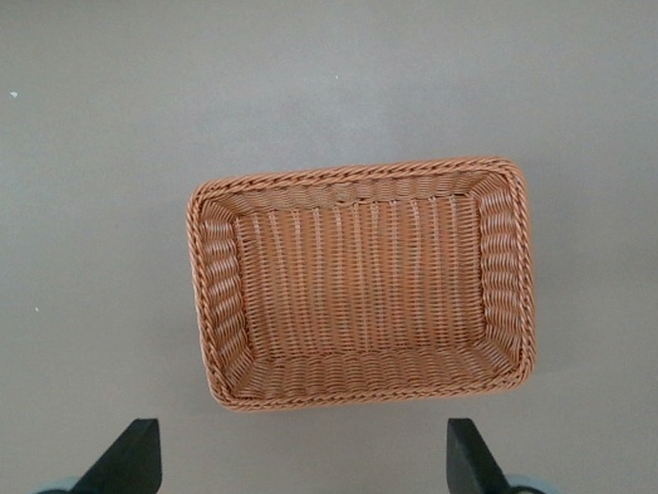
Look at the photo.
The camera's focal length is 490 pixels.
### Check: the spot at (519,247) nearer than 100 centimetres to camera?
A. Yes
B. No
A. Yes

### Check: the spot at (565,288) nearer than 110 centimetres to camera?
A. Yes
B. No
A. Yes

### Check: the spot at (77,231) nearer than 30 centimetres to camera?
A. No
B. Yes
A. No

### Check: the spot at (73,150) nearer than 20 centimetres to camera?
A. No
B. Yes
A. No

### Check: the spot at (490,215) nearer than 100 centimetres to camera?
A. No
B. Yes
B. Yes

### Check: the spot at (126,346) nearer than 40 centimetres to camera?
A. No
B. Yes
A. No

